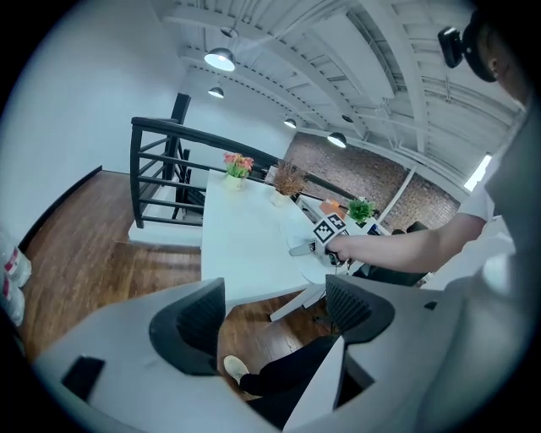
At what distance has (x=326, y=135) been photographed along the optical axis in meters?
4.656

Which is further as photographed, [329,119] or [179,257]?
[329,119]

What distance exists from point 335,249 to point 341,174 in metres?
4.665

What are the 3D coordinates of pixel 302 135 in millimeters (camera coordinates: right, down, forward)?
(1576, -4032, 5954)

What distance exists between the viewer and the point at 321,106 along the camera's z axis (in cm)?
326.4

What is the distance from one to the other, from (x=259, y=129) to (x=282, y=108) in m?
1.465

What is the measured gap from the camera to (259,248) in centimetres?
40.7

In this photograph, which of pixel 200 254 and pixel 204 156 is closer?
pixel 200 254

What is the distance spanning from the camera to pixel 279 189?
714mm

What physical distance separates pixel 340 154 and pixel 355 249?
5.135 meters

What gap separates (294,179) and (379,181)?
13.102ft

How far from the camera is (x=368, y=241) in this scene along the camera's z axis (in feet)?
1.020

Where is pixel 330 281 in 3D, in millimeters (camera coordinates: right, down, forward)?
(44, 52, 85)

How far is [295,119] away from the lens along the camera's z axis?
5.156 metres

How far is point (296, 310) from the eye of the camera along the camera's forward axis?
100.3 cm

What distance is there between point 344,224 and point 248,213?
1.243 feet

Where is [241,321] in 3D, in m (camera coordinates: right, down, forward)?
(-0.225, 0.802, 0.761)

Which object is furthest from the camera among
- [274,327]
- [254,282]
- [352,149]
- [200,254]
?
[352,149]

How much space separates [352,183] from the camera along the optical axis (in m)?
3.773

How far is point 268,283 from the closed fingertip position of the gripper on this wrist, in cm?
23.7

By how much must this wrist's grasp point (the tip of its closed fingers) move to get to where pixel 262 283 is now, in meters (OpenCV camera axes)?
(-0.032, 0.126, 0.190)

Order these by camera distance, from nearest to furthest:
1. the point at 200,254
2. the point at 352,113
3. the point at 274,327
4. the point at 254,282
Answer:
the point at 254,282
the point at 274,327
the point at 200,254
the point at 352,113

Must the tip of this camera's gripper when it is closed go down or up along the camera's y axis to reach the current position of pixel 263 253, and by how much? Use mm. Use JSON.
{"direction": "down", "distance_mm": 74}

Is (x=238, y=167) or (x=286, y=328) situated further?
(x=286, y=328)

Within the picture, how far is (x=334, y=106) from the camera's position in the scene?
2868mm

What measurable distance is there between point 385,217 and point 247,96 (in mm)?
6180

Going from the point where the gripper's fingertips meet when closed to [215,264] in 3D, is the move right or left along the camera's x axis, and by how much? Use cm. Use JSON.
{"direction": "left", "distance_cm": 14.6}
